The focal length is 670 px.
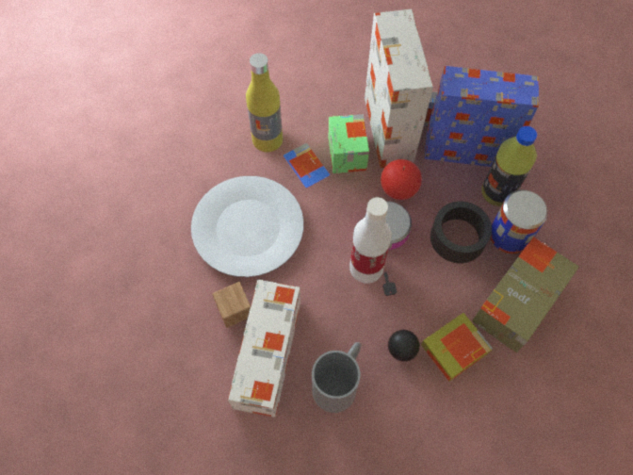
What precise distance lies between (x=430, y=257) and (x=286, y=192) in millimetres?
288

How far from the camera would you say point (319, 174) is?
1268 millimetres

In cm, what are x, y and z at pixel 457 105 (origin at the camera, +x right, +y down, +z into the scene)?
(23.8, -22.3, 112.4)

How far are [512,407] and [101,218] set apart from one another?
31.30 inches

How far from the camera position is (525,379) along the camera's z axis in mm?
1103

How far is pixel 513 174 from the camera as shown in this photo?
1.139 meters

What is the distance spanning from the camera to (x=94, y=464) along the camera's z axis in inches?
41.06

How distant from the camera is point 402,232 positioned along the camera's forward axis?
1.179m

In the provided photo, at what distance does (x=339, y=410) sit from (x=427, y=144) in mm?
524

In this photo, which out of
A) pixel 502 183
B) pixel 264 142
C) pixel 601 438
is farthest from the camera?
pixel 264 142

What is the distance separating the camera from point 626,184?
49.71 inches

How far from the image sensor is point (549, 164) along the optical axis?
1281 mm

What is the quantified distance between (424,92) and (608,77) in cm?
52.5

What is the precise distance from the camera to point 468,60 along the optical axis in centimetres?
138.9

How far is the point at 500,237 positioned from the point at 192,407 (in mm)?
598

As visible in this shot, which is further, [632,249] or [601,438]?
[632,249]

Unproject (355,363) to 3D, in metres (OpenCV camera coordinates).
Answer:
(0.059, 0.189, 1.001)

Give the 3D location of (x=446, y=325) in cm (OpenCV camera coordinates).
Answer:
(21.8, 14.7, 111.3)

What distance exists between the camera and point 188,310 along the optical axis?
1.152 m

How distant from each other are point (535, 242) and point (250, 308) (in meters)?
0.496

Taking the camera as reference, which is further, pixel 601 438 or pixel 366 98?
pixel 366 98

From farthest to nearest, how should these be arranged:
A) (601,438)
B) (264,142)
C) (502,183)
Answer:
(264,142)
(502,183)
(601,438)
